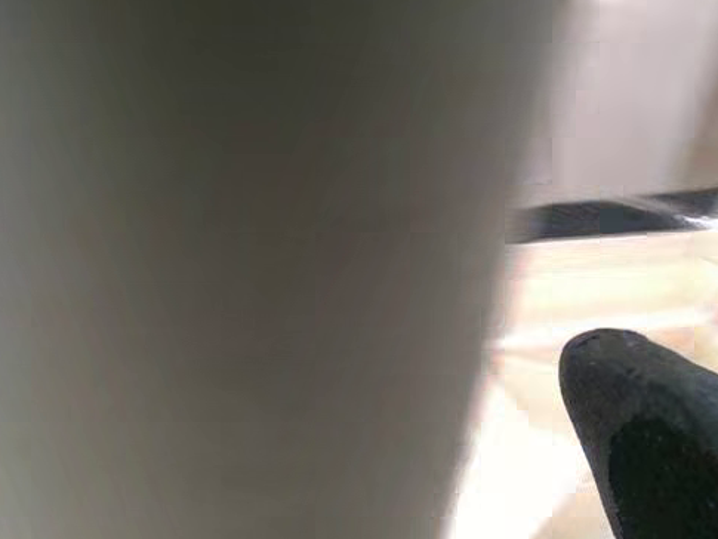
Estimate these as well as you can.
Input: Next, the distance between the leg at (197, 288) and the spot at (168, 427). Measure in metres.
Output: 0.012 m or so.
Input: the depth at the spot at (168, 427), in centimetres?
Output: It's roughly 4.4 cm from the lens.
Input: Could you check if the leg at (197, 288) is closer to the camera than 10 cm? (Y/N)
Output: Y
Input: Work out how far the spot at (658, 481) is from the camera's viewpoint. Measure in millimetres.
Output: The spot at (658, 481) sits about 72 mm away.
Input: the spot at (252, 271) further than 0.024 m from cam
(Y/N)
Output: Y
